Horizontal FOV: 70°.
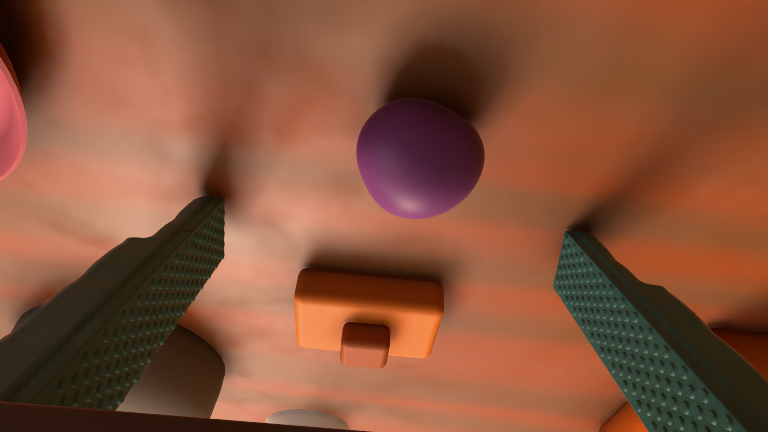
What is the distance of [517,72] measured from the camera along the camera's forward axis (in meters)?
0.157

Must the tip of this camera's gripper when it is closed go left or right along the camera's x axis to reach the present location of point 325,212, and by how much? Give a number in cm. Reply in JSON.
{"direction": "left", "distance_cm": 2.5}

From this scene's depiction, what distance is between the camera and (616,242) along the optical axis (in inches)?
8.27

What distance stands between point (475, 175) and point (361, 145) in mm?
33

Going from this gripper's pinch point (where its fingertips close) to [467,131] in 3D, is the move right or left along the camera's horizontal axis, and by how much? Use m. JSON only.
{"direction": "right", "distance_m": 0.020}

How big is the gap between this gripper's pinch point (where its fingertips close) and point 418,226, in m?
0.012

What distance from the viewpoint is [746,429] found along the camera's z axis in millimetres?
103

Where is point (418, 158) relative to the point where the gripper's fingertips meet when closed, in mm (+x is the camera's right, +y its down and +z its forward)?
(6, -26, -62)

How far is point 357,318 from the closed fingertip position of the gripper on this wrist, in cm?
4.0

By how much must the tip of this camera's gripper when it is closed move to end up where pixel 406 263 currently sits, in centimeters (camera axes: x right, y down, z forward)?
(0.6, 0.9, 1.9)

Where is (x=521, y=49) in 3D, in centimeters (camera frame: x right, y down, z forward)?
(3.8, -4.6, 15.2)

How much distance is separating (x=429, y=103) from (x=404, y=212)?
0.032 meters

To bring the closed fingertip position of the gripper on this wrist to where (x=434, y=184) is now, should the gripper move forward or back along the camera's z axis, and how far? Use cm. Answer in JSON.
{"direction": "back", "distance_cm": 6.1}

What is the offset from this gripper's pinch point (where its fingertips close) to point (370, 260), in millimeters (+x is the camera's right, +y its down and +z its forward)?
(-9, 8, 19)

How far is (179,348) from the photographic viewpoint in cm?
26.9

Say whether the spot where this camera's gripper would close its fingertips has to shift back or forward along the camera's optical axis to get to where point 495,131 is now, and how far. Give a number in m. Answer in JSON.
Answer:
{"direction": "back", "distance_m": 0.035}

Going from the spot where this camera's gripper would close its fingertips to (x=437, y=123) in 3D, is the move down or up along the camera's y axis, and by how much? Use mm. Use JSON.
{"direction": "up", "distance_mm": 36}

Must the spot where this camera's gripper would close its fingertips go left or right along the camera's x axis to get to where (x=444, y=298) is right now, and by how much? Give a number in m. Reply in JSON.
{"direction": "right", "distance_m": 0.024}

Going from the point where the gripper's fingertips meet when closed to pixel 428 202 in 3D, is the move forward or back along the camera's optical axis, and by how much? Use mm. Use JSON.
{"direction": "back", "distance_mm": 59}

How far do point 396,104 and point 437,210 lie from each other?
32 mm
